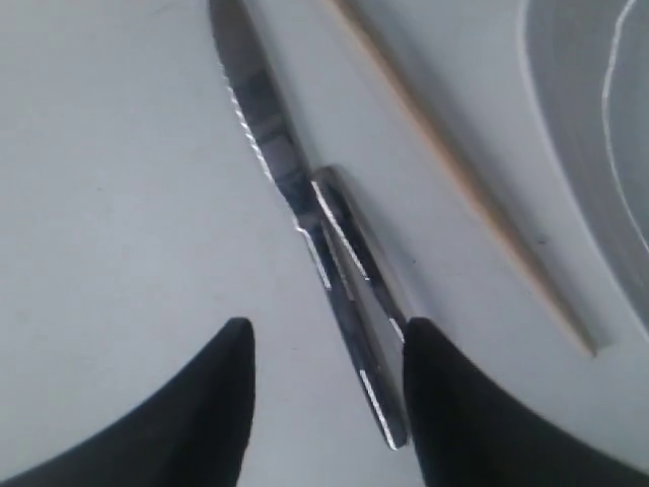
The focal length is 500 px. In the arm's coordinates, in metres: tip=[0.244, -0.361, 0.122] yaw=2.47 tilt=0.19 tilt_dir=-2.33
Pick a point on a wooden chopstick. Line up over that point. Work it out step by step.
Wooden chopstick: at (455, 172)
Going straight down, the gripper lands at: (323, 261)
Gap right in the image ~ 0.052 m
Gap up in the image ~ 0.037 m
Image right, in the arm's axes = (cos(yaw), sin(yaw)) = (cos(2.47), sin(2.47)) = (-0.783, 0.622)
Image up, in the arm's axes = (-sin(yaw), cos(yaw)) = (-0.622, -0.783)
Move = gap right * image right + gap up * image up = 0.052 * (-0.783, 0.622) + 0.037 * (-0.622, -0.783) = (-0.064, 0.003) m
Target = tip + move = (0.244, -0.361) + (-0.064, 0.003) = (0.180, -0.358) m
Distance to move = sqrt((-0.064)**2 + 0.003**2) = 0.064 m
Lined up before the move (within 0.02 m)? 0.064 >= 0.02, so no
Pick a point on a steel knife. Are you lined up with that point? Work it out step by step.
Steel knife: at (260, 113)
Going straight down, the gripper lands at: (323, 261)
Gap right in the image ~ -0.025 m
Gap up in the image ~ 0.061 m
Image right, in the arm's axes = (cos(yaw), sin(yaw)) = (cos(2.47), sin(2.47)) = (-0.783, 0.622)
Image up, in the arm's axes = (-sin(yaw), cos(yaw)) = (-0.622, -0.783)
Move = gap right * image right + gap up * image up = -0.025 * (-0.783, 0.622) + 0.061 * (-0.622, -0.783) = (-0.018, -0.063) m
Target = tip + move = (0.244, -0.361) + (-0.018, -0.063) = (0.226, -0.424) m
Distance to move = sqrt((-0.018)**2 + (-0.063)**2) = 0.066 m
Lined up (within 0.02 m)? 0.066 >= 0.02, so no
